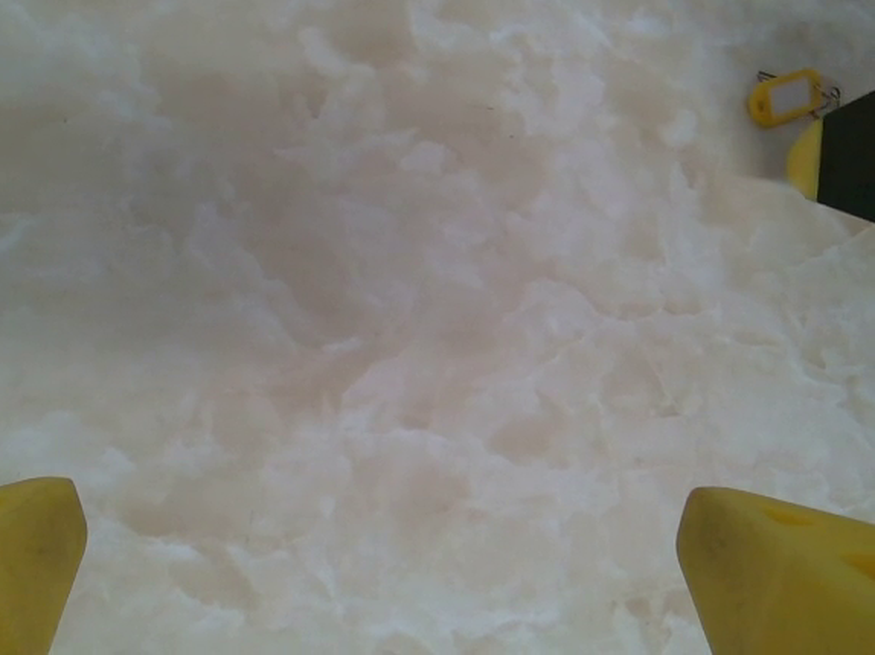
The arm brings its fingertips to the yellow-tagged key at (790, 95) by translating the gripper 21 centimeters to the right, 3 centimeters up and 25 centimeters forward.
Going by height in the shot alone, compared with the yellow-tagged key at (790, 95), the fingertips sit lower.
